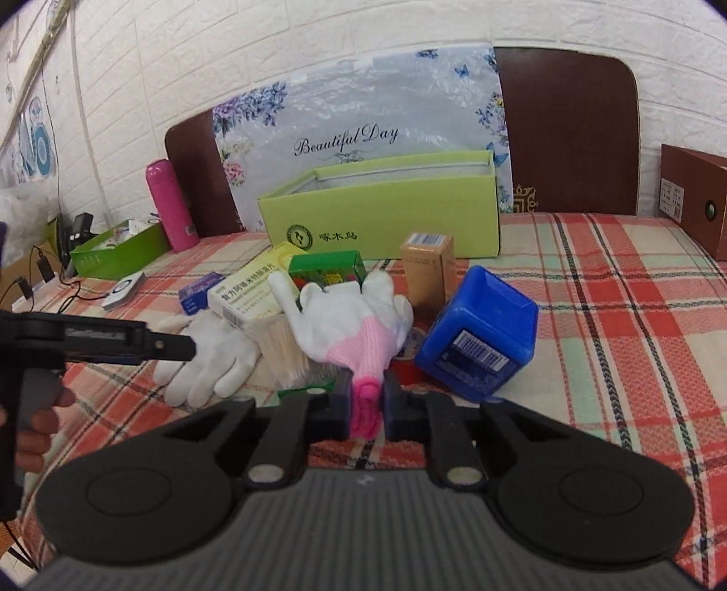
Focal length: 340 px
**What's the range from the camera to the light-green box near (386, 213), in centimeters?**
~34.3 centimeters

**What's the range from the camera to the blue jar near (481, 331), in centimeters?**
~16.6 centimeters

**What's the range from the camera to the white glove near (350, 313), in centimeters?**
~16.9 centimeters

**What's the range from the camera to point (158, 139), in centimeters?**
~59.1 centimeters

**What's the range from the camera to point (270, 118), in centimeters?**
~48.0 centimeters

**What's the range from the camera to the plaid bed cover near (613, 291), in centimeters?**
~25.0 centimeters

